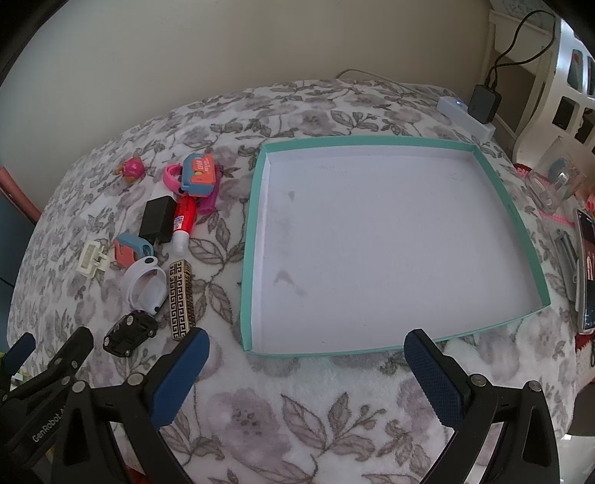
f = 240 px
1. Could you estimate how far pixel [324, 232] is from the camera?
22.6 centimeters
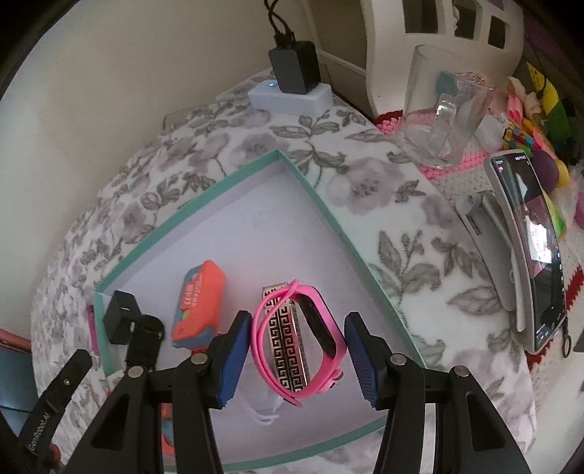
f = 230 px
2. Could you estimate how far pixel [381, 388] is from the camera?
6.4 centimeters
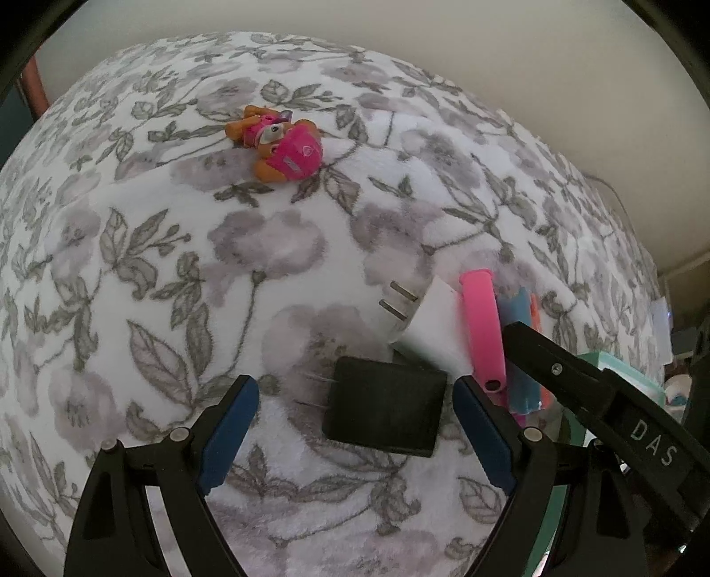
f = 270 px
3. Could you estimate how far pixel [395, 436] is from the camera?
10.7 centimeters
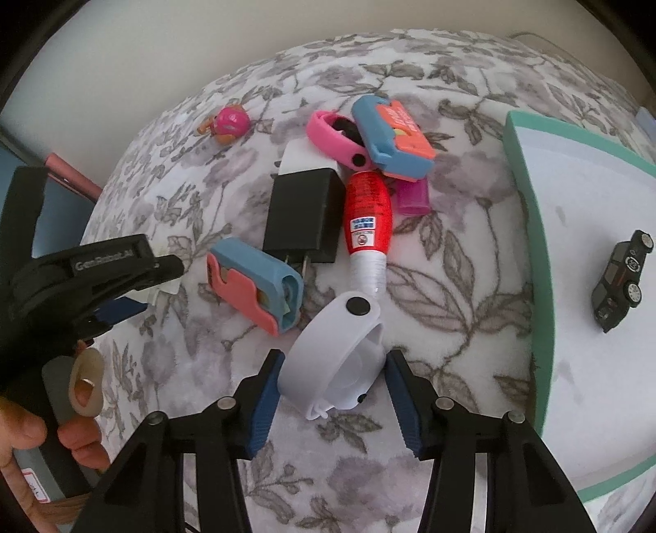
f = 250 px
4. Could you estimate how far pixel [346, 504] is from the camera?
10.6 centimeters
